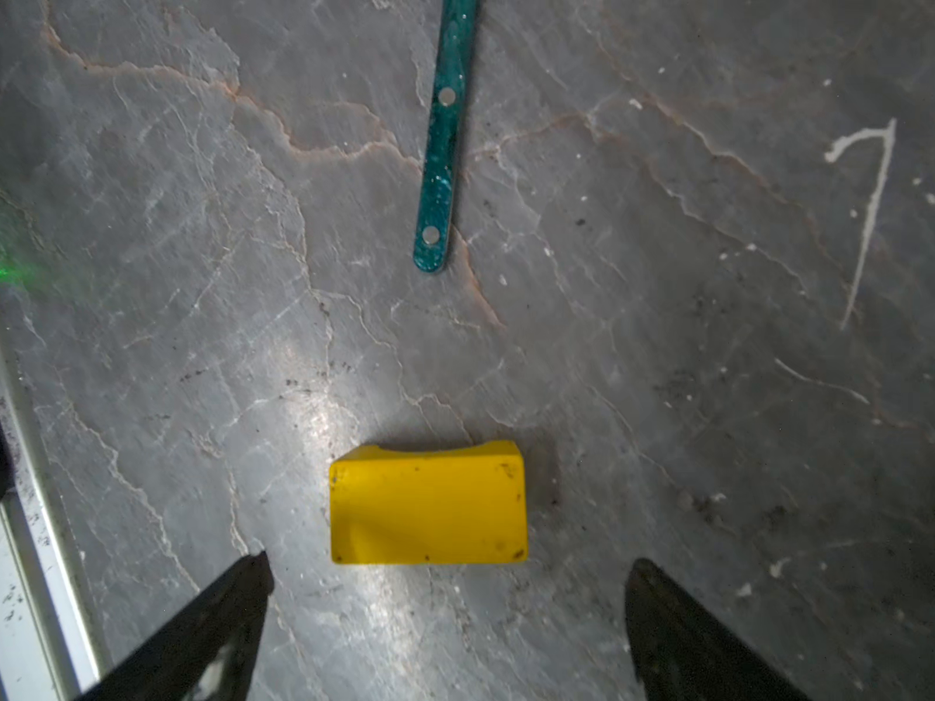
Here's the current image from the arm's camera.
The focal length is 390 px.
Q: If the end effector travels 9 mm straight along where it's pointed, does it stop short of the yellow block located at (428, 510)? Return JSON.
A: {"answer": true}
Q: Find: distance between gripper tips and the fork located at (440, 152). (Unit: millimeters) Return JSON.
A: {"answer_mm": 124}
